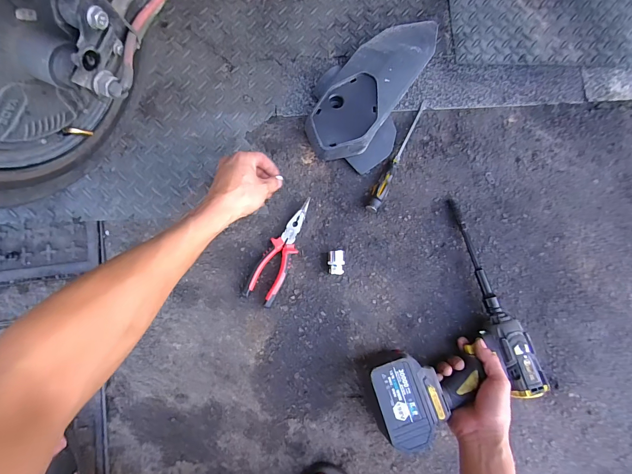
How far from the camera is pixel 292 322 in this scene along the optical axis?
1.758 ft

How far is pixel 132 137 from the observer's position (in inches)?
22.58

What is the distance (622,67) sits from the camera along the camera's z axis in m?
0.648

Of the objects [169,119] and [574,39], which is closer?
[169,119]

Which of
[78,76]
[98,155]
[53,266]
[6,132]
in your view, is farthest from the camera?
[53,266]

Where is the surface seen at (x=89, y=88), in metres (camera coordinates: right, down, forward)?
(-0.228, -0.150, 0.329)

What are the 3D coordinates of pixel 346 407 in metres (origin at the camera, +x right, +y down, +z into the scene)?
(0.049, 0.271, 0.517)

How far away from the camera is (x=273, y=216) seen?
1.875ft

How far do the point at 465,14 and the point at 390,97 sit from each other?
26.9 centimetres

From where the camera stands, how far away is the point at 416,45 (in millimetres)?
579

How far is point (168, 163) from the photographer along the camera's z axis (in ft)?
1.890

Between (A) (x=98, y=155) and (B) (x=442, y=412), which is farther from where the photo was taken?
(A) (x=98, y=155)

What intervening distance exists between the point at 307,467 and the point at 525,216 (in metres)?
0.551

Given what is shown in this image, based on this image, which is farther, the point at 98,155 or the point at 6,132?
the point at 98,155

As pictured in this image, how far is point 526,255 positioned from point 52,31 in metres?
0.721

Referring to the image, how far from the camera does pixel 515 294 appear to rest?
21.71 inches

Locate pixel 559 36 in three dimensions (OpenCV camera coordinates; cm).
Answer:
(47.9, -39.5, 64.2)

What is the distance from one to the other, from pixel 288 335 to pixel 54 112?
1.431ft

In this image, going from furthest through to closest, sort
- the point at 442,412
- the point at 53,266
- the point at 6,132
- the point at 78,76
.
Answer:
the point at 53,266 → the point at 442,412 → the point at 6,132 → the point at 78,76

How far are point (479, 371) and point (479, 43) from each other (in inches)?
23.34

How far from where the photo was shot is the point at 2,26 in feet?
0.994

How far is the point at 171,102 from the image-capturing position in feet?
1.913

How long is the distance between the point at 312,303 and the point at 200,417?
25.1cm
